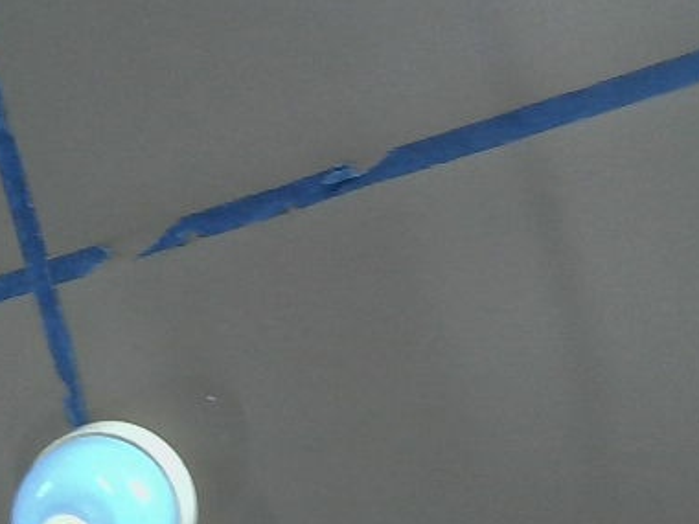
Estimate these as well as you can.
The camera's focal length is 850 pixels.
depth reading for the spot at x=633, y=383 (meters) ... 0.292
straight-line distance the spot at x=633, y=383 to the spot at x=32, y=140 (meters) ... 0.232
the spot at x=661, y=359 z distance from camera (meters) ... 0.290
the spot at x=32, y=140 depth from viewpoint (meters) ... 0.315
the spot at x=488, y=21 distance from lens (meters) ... 0.293
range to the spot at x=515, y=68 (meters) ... 0.292
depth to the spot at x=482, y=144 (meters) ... 0.294
